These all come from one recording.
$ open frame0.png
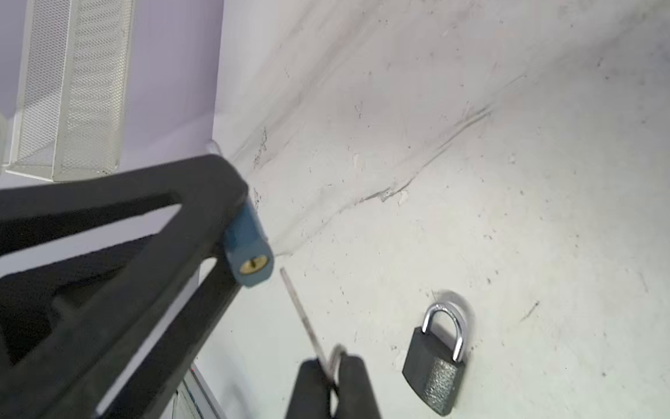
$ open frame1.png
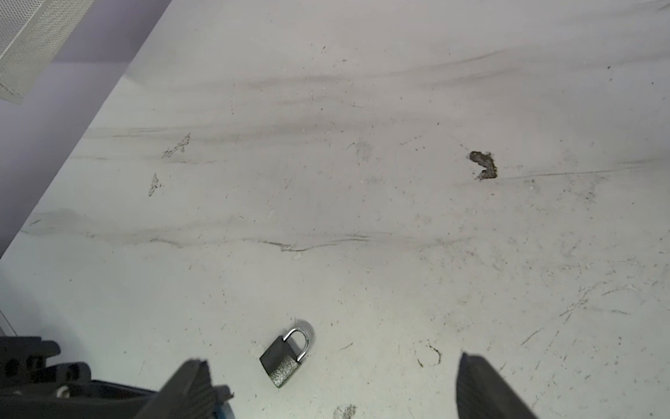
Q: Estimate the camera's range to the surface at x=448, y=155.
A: 0.390 m.
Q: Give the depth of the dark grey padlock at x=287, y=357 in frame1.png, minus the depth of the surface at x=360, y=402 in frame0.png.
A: 0.304 m.
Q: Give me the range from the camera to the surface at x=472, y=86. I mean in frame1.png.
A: 0.397 m.
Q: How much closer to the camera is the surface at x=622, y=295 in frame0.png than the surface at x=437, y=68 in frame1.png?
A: 0.253 m.
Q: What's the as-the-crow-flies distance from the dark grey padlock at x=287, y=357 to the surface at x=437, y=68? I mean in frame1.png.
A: 0.314 m.
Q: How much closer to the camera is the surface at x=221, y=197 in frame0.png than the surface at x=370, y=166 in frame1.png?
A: 0.315 m.
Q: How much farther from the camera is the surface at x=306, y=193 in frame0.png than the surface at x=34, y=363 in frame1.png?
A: 0.178 m.
